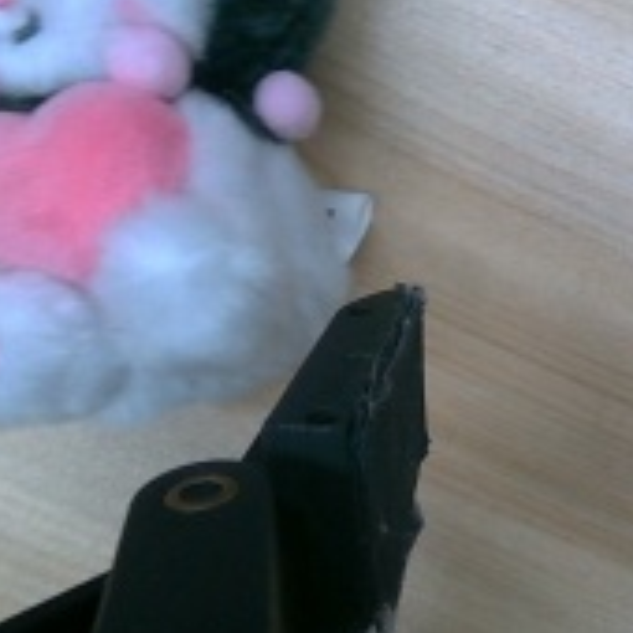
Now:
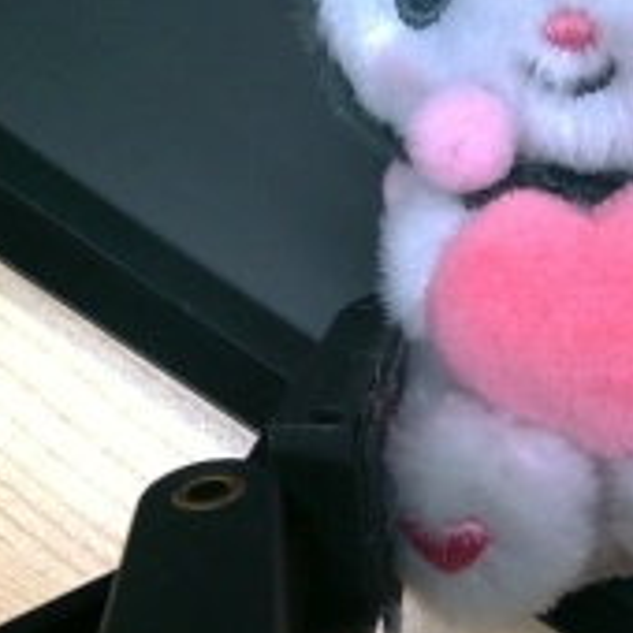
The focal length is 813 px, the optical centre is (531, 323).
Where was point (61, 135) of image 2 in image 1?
out of view
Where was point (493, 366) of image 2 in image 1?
moved
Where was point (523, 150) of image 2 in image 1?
moved
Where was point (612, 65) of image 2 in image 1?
moved
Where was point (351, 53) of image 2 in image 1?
moved
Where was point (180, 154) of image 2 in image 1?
out of view
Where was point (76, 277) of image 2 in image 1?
out of view
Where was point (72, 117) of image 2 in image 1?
out of view
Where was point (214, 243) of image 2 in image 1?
out of view
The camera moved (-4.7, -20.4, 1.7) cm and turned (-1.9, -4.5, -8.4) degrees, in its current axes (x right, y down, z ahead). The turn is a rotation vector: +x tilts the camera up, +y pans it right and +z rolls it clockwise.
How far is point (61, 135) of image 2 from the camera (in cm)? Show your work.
In image 1: out of view, so can't triangulate
Depth by eye ≈ 14.1 cm
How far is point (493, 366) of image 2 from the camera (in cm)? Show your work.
In image 1: it moved, so can't triangulate
Depth by eye ≈ 6.2 cm
